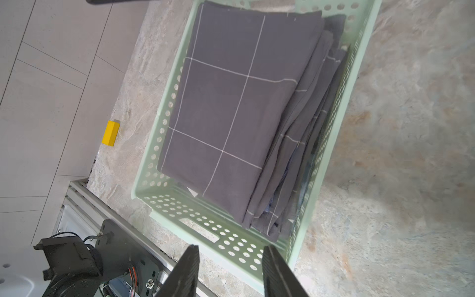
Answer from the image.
- depth reading for the grey checked pillowcase at <231, 103>: 21.8 cm
- Up or down in image to aim the gripper at the grey checked pillowcase at <231, 103>: up
- the grey checked pillowcase at <231, 103> offset from gripper (L/R): 0.3 cm left
